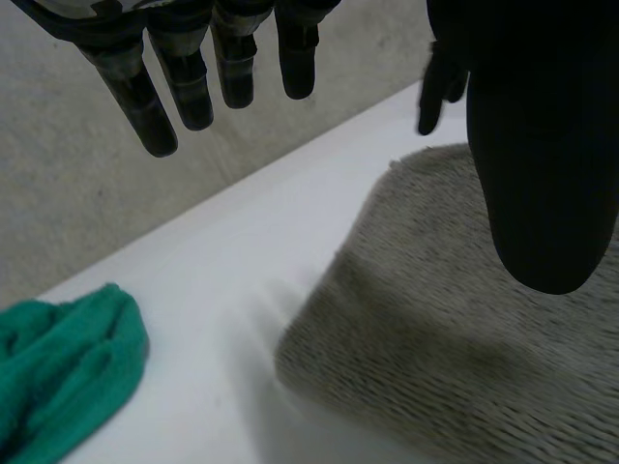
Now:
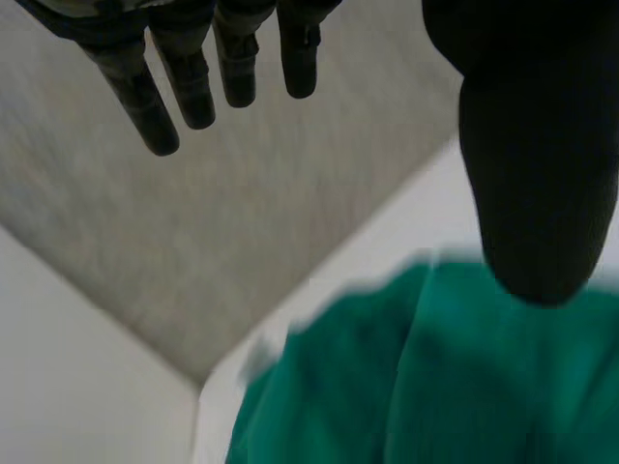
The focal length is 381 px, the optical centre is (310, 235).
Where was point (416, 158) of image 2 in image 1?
[198, 190]
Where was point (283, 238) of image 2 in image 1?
[54, 235]
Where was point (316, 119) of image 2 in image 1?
[105, 138]
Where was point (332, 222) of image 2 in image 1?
[106, 230]
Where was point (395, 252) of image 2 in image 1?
[125, 271]
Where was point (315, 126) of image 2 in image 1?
[103, 143]
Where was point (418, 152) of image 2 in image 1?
[200, 186]
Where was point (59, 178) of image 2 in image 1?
out of view
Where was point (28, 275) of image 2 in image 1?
out of view
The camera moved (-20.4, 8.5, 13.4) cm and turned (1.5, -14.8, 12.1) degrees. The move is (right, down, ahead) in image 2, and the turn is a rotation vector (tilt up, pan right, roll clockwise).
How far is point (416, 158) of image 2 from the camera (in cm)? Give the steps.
In image 1: (198, 190)
Lens distortion: small
With the camera's turn undone = (198, 190) rotated by (-1.5, 14.8, -12.1) degrees = (293, 215)
Shift in x = 293 − 416 = -123 px
Pixels from centre = 293 − 310 = -17 px
Depth = (focal length × move right − pixels from centre × move ahead) ÷ shift = (381 × (-20.4) − (-17) × 13.4) ÷ (-123) = (-7772.4 − (-227.8)) ÷ (-123) = -7544.6 ÷ (-123) = 61.3 cm
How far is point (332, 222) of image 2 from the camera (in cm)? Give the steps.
In image 1: (106, 230)
Lens distortion: small
With the camera's turn undone = (106, 230) rotated by (-1.5, 14.8, -12.1) degrees = (223, 269)
Shift in x = 223 − 332 = -109 px
Pixels from centre = 223 − 310 = -87 px
Depth = (focal length × move right − pixels from centre × move ahead) ÷ shift = (381 × (-20.4) − (-87) × 13.4) ÷ (-109) = (-7772.4 − (-1165.8)) ÷ (-109) = -6606.6 ÷ (-109) = 60.6 cm
